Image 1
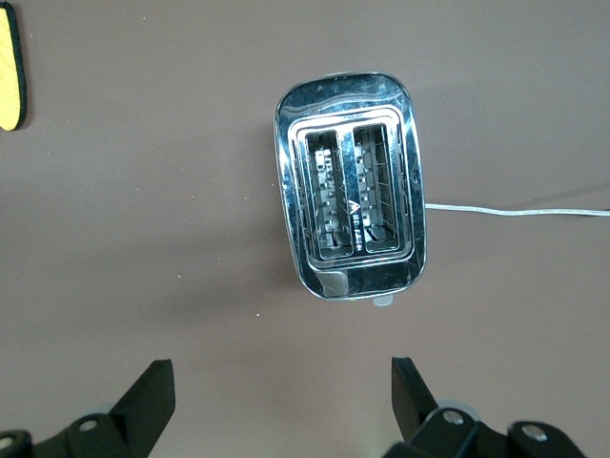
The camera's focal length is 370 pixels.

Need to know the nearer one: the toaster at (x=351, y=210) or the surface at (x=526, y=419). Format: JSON {"result": "toaster at (x=351, y=210)"}
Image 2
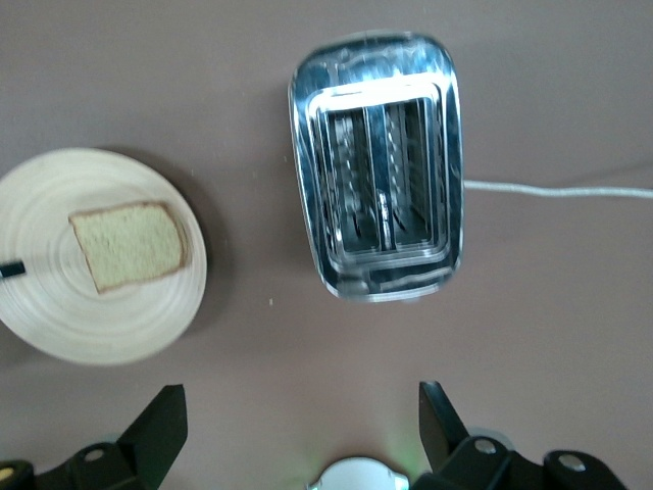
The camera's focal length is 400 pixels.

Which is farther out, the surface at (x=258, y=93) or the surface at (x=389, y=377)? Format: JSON {"result": "surface at (x=389, y=377)"}
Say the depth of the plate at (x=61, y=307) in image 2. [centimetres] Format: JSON {"result_cm": 59}
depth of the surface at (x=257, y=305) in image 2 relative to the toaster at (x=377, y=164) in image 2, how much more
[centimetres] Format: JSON {"result_cm": 25}
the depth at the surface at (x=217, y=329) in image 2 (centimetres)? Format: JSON {"result_cm": 63}
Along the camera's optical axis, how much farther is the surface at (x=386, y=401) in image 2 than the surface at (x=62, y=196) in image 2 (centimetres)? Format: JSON {"result_cm": 14}
